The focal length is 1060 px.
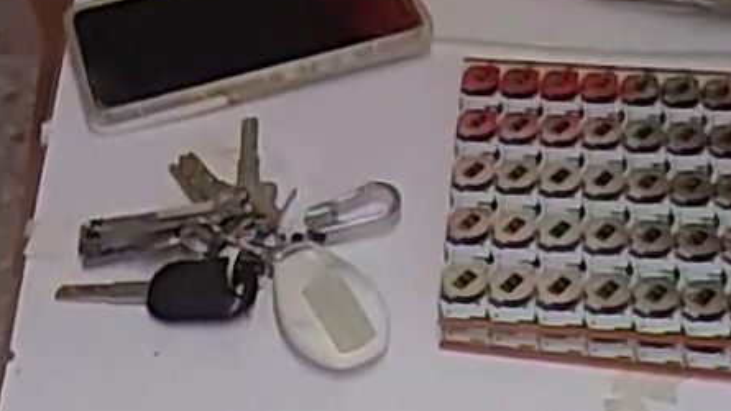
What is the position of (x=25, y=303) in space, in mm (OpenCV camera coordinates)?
(-135, 39, 427)

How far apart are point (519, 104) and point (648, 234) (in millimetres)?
89

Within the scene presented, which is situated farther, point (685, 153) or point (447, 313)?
point (685, 153)

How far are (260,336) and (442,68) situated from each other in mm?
172

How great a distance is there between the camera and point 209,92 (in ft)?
1.607

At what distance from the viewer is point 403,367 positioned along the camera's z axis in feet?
1.297

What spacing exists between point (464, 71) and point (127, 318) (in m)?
0.190

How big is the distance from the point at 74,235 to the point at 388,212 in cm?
12.8

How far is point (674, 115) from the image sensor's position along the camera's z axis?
18.12 inches

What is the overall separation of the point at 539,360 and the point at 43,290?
19.8 centimetres

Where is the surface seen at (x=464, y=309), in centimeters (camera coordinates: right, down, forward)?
(3.7, 4.0, 40.1)

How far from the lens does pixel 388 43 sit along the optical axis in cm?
49.9

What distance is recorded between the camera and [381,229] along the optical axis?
0.435 m

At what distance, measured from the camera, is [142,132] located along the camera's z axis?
1.618 feet

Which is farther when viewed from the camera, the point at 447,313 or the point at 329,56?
the point at 329,56

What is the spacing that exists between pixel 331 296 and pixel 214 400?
5.8 centimetres

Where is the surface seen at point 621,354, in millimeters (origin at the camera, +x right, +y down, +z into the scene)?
(95, 55, 389)

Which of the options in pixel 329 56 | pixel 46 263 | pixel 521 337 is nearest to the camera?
pixel 521 337

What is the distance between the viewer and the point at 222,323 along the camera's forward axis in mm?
410

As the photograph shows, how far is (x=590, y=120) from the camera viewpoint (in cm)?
46.0

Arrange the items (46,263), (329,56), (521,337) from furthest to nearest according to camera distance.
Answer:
(329,56), (46,263), (521,337)

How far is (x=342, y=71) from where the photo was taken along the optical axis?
50.4 cm

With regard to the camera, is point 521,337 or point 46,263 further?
point 46,263
